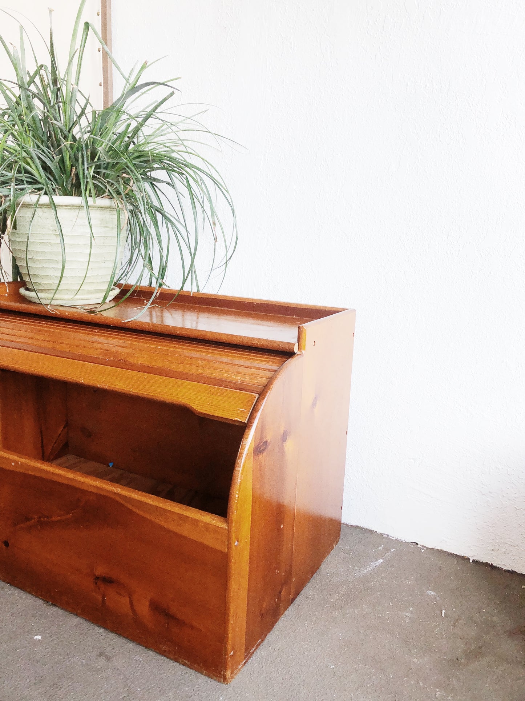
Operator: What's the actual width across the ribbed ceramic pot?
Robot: 7.8 inches
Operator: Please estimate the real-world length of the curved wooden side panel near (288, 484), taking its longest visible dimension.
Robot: 22.8 inches
